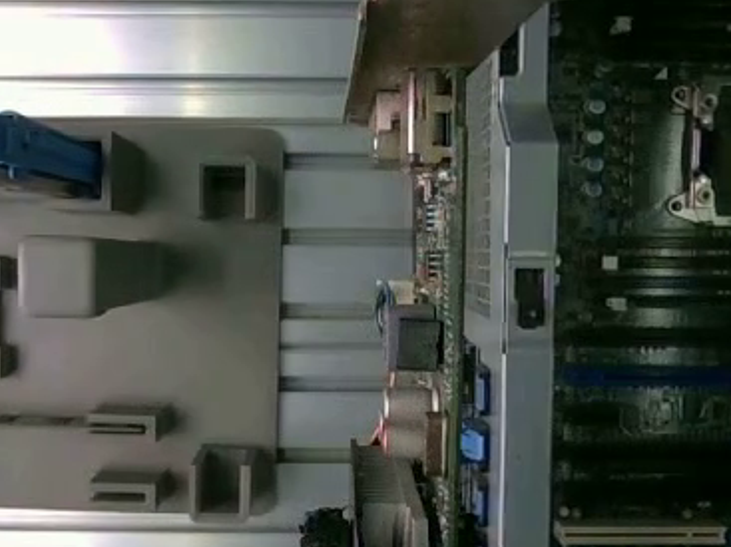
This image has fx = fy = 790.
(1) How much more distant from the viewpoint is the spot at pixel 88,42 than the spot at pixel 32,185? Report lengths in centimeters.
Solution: 8.8
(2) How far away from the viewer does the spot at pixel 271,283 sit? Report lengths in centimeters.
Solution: 41.6
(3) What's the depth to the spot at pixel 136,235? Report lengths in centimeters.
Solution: 41.2
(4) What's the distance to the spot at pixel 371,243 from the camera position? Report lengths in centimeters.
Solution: 41.9
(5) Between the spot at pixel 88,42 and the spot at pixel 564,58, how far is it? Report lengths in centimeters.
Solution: 24.6
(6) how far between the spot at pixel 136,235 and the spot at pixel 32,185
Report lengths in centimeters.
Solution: 9.0
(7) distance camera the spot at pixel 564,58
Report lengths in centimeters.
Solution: 40.0
